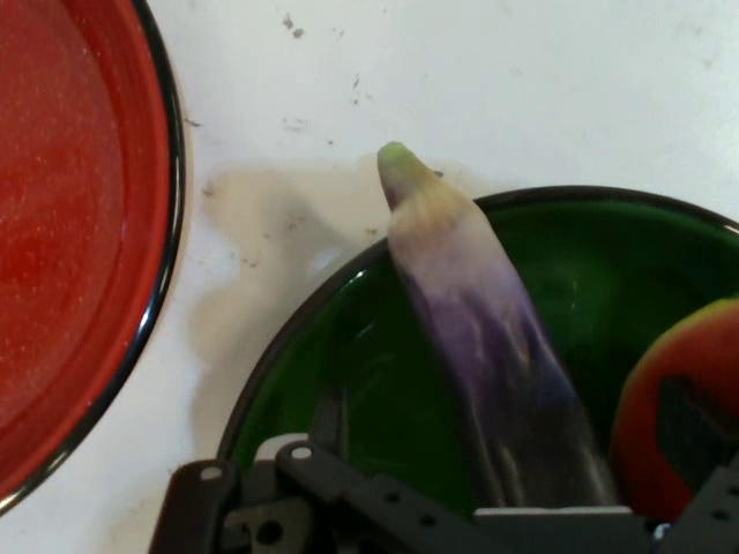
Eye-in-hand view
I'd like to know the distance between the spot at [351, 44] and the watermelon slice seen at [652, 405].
approx. 0.156 m

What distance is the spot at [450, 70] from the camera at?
approx. 0.250 m

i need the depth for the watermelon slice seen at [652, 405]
approx. 0.200 m

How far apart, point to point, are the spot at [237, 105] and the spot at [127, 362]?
approx. 0.098 m

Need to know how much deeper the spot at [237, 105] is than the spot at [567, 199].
approx. 0.032 m

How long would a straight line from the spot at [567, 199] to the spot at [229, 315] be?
approx. 0.118 m

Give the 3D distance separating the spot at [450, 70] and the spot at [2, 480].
approx. 0.193 m

